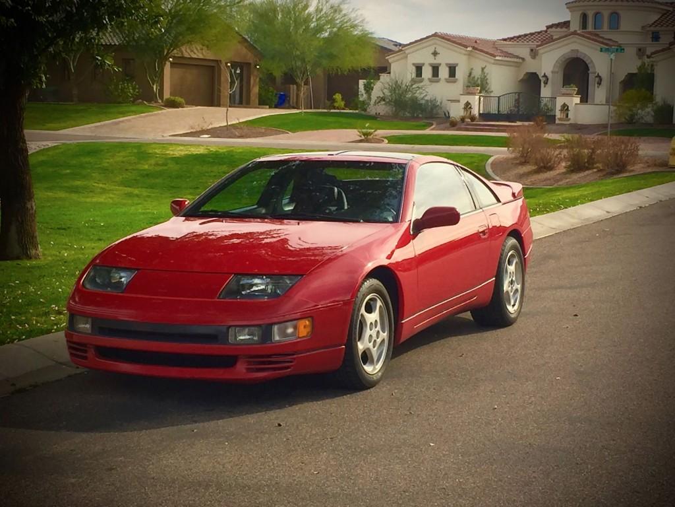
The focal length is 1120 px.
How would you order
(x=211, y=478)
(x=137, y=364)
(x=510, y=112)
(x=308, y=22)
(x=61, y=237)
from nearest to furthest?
(x=211, y=478) → (x=137, y=364) → (x=61, y=237) → (x=510, y=112) → (x=308, y=22)

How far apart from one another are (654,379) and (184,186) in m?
22.7

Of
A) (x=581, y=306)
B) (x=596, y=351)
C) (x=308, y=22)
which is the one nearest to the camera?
(x=596, y=351)

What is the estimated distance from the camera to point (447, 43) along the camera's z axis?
6319 cm

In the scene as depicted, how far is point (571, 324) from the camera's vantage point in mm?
9492

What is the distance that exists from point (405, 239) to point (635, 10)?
5785 centimetres

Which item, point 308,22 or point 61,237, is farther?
point 308,22

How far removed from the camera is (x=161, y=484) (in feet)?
17.0

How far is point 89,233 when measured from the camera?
57.5 ft

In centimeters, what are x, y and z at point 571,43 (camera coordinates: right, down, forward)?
(1237, -1104, 5931)

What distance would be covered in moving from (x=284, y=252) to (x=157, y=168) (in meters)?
25.9

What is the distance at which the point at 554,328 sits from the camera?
931 cm

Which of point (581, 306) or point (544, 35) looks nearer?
point (581, 306)

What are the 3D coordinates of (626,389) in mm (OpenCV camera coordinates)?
(1843, 864, 7168)

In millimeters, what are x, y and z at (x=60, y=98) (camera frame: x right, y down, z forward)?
(-15185, -8488, 61719)

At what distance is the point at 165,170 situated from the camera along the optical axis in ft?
104

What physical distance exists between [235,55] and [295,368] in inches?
2451

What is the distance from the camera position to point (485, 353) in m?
8.29

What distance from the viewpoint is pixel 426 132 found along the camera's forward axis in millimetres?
48281

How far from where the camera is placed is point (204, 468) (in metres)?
5.44

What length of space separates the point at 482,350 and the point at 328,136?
124 feet

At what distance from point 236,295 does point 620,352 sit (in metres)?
3.25

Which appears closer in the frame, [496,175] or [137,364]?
[137,364]
